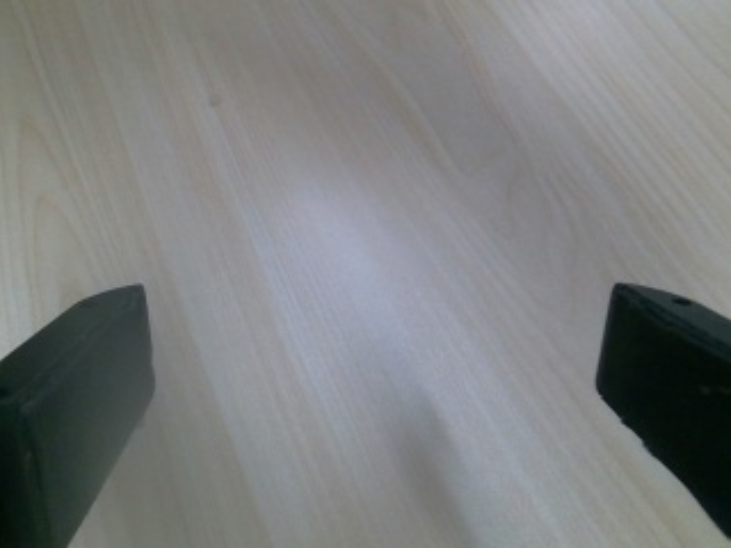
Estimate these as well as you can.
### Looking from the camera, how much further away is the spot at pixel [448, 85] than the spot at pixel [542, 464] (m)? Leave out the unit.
0.056

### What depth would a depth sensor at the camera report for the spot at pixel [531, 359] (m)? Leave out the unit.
0.178

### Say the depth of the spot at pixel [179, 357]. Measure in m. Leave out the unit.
0.171

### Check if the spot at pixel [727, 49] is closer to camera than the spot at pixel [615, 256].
no

